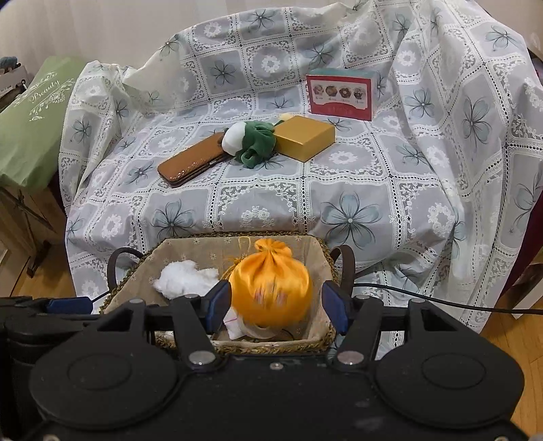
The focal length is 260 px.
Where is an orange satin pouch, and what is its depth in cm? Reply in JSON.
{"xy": [270, 288], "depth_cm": 21.6}
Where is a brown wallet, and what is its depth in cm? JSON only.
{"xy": [192, 159], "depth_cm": 39.6}
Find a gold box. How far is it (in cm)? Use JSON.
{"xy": [305, 136], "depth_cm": 37.7}
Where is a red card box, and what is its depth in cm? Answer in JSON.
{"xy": [341, 95], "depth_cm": 45.5}
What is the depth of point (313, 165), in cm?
36.5
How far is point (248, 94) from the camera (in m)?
0.590
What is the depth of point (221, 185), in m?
0.351
